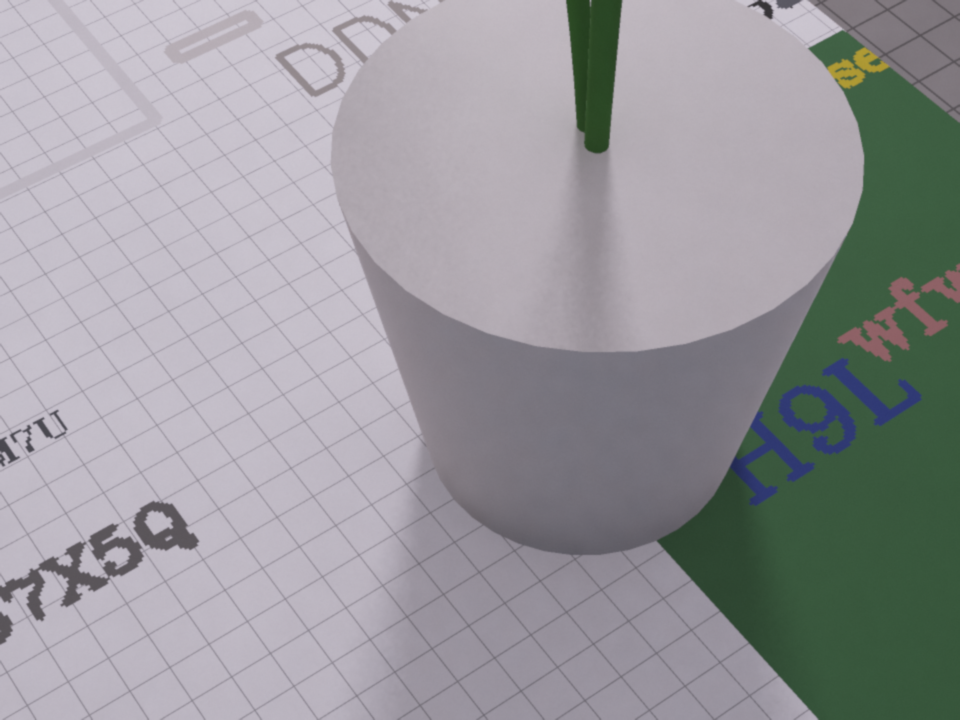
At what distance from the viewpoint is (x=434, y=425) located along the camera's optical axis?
32.2 cm

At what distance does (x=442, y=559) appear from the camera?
1.120ft

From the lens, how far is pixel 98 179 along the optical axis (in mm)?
403

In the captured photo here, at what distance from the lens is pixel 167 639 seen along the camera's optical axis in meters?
0.331

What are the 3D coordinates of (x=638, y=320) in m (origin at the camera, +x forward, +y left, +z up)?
(0.275, -0.024, 0.006)

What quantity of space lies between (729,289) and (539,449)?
4.6cm

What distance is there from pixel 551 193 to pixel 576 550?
0.080 metres

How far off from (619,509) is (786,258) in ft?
0.211

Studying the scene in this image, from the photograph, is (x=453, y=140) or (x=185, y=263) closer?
(x=453, y=140)

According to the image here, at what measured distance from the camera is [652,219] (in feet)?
0.943

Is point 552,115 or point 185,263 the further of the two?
point 185,263

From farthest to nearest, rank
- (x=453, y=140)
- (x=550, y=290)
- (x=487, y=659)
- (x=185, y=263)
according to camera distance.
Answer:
1. (x=185, y=263)
2. (x=487, y=659)
3. (x=453, y=140)
4. (x=550, y=290)

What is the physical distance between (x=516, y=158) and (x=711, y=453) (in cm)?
6.5

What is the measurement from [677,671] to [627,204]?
90mm

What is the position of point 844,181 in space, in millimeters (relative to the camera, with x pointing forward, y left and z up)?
(292, -59, 29)

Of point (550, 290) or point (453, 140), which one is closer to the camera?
point (550, 290)

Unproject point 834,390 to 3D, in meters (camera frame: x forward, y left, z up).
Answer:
(0.365, -0.072, -0.006)

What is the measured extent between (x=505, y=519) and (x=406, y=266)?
72 mm

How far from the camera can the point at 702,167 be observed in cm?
29.4

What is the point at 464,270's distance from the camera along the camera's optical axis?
0.281 metres

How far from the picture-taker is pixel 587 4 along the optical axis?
0.947 ft

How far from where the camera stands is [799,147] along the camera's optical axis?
29.7cm

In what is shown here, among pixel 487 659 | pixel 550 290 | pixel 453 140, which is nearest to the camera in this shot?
pixel 550 290
